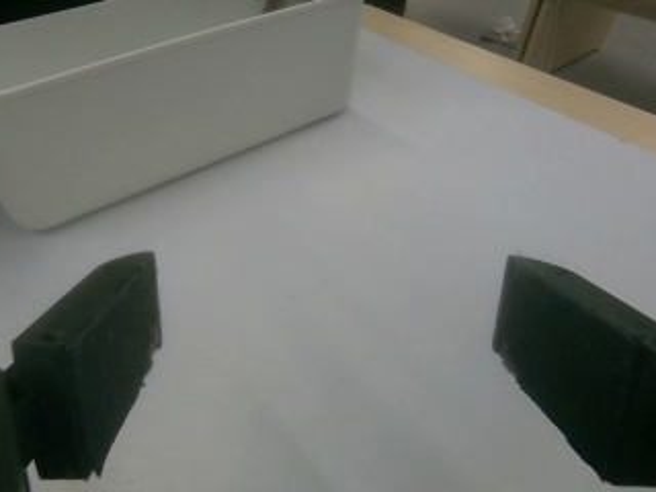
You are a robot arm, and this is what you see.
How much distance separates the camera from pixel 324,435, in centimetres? 19.1 centimetres.
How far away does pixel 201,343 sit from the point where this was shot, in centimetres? 21.9 centimetres.
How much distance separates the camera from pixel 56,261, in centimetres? 25.2 centimetres.
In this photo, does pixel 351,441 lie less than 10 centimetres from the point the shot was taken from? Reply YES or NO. NO.
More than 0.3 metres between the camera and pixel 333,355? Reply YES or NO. NO.
